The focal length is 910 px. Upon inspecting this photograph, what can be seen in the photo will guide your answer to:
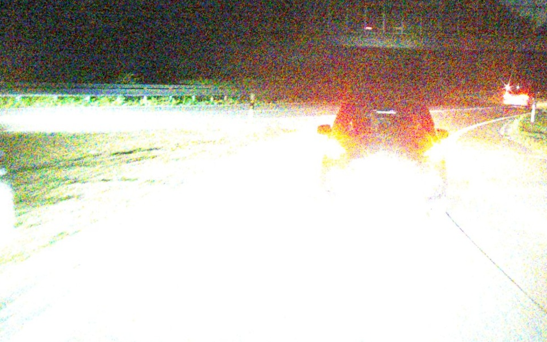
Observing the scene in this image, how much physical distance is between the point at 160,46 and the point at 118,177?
5903 cm

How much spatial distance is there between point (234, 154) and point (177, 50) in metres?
62.3

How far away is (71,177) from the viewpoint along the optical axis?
1552cm

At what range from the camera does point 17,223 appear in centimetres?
982

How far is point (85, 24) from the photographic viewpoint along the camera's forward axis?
6153cm

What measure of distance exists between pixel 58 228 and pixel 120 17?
201 feet

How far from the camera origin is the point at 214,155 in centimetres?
1922

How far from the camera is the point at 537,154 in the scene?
26111 millimetres

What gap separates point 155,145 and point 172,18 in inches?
2145

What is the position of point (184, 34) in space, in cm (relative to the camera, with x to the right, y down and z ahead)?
(-682, -1004, 7081)

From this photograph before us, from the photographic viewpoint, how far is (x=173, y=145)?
22.0 metres

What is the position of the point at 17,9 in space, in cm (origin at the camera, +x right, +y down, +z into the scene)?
(-1520, -921, 5567)

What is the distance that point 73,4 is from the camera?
6052 centimetres

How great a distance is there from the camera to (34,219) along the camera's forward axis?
394 inches

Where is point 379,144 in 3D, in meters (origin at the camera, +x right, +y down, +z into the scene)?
(1.20, -0.29, 10.32)

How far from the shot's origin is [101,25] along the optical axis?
62.8m
